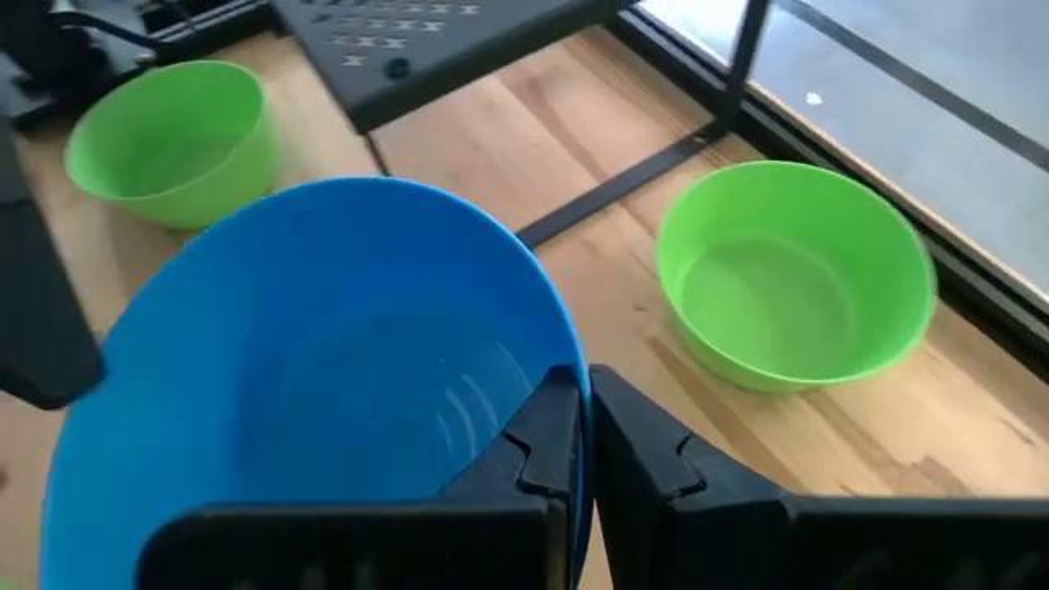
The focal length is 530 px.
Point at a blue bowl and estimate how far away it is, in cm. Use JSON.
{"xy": [333, 349], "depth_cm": 14.8}
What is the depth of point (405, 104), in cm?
19.0
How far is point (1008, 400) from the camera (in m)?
0.245
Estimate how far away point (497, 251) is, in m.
0.122
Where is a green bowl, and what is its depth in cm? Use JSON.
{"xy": [799, 277], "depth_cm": 28.2}
